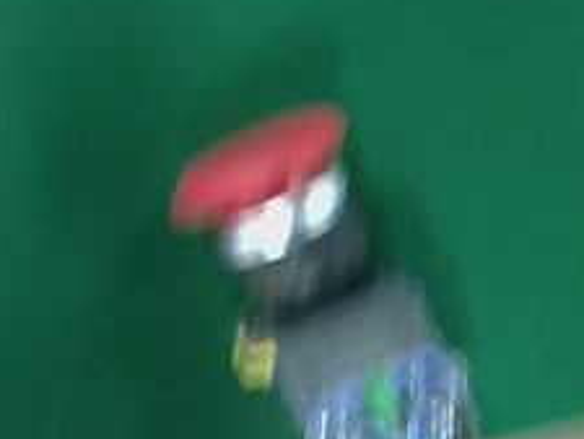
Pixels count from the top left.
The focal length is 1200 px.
the red-capped button @ (279, 154)_width: 1.7cm.
longest extent of the red-capped button @ (279, 154): 4.7cm.
measured depth of the red-capped button @ (279, 154): 28.8cm.
